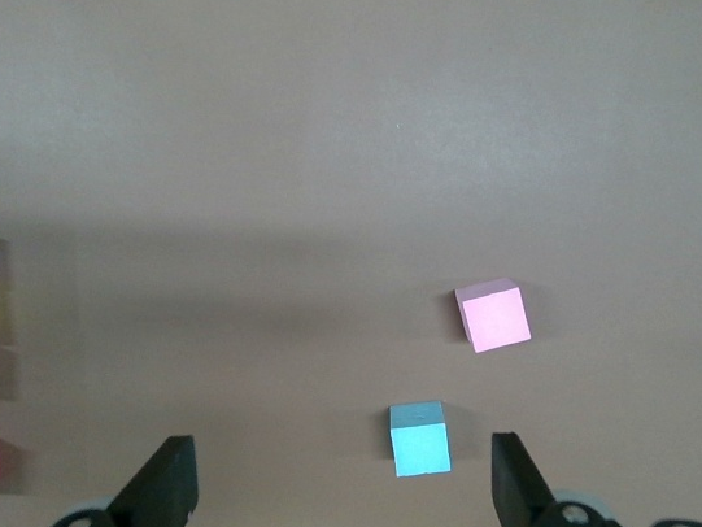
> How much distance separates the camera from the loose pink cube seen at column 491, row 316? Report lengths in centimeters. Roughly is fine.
approximately 53 cm
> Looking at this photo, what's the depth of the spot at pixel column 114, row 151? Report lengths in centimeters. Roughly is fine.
approximately 58 cm
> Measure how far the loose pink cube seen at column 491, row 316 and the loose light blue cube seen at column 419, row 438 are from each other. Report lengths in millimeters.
approximately 160 mm
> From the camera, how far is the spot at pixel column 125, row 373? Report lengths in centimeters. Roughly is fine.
approximately 62 cm
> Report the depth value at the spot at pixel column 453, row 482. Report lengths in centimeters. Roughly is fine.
approximately 62 cm
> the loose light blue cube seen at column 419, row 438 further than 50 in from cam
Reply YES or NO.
NO
